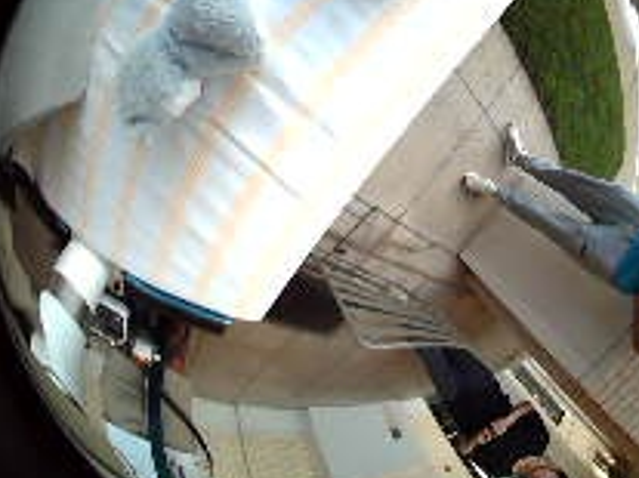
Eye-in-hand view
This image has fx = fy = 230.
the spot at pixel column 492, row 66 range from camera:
72.7 centimetres
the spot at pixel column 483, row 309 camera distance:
219.6 centimetres
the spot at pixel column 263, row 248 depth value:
30.1 centimetres
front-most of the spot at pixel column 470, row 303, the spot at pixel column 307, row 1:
The spot at pixel column 307, row 1
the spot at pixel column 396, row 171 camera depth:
106.0 centimetres
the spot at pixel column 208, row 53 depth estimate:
12.7 centimetres
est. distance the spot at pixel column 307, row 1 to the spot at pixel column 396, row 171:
100.6 centimetres
